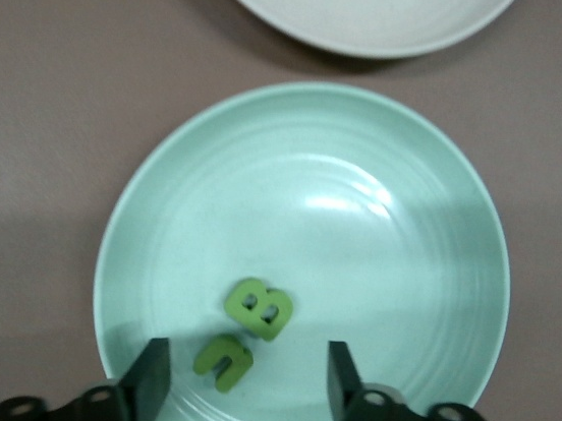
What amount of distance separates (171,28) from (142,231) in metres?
0.10

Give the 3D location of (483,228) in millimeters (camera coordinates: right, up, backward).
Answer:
(100, -9, -197)

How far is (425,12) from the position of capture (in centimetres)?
20.3

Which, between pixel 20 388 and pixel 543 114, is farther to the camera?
pixel 543 114

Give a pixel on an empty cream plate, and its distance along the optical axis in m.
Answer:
(382, 6), 0.203 m

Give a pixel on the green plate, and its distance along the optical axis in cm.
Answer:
[402, 278], 20.8 cm

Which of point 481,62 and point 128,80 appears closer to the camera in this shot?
point 128,80

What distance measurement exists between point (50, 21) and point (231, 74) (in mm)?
87

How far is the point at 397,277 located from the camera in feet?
0.68

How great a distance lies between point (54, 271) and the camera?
0.608ft

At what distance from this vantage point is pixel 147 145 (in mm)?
191

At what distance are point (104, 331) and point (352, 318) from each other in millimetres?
119

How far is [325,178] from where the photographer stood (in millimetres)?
200

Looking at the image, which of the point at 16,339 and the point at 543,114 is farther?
the point at 543,114

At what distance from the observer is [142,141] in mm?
191

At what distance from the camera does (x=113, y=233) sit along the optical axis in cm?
16.4

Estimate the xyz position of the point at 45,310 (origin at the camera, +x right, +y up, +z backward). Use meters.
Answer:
(-0.113, -0.048, -0.185)

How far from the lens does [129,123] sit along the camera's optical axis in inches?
7.45

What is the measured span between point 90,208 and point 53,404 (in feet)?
0.32
